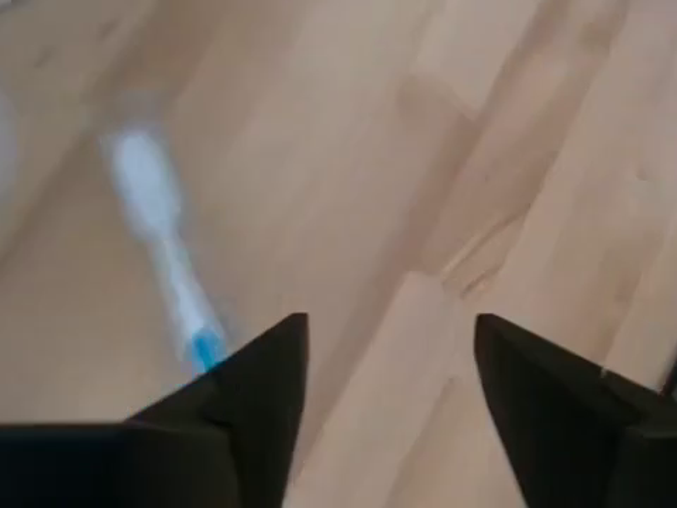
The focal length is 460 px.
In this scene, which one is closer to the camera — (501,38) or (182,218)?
(182,218)

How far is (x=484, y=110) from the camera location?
21.0 centimetres

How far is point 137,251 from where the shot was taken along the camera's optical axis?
0.164 m

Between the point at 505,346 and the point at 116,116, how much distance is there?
0.476ft

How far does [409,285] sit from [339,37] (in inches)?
4.23

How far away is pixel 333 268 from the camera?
190mm

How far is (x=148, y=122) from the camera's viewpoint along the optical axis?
0.162 m

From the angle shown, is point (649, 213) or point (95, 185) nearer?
point (95, 185)

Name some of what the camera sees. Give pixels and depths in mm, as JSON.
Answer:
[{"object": "toothbrush", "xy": [162, 240], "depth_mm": 166}]

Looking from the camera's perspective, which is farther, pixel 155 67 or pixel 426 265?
pixel 426 265

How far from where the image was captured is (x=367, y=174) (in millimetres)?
192

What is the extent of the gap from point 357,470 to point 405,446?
0.025 meters

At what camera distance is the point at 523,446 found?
8.1 cm

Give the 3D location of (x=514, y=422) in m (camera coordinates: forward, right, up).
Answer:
(0.084, 0.033, -0.032)

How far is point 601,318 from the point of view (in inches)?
9.68

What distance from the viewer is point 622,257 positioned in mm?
249

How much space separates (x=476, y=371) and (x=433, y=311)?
0.131 ft

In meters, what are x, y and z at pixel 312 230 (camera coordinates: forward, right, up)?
(0.185, -0.010, 0.009)
